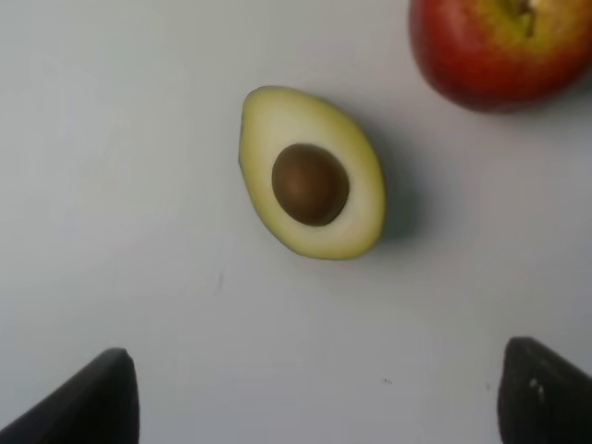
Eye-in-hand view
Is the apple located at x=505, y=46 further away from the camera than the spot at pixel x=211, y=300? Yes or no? No.
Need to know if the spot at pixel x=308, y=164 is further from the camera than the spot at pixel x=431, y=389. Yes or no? No.
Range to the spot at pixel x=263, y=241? Estimated at 29.7 centimeters.
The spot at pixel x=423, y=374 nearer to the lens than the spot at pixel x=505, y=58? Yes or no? No.
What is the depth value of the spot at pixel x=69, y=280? That's 31.0 centimeters.
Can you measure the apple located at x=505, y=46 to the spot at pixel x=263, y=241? I'd say 14.8 centimeters.
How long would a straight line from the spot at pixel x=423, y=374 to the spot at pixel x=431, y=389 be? 0.9 centimeters or so.
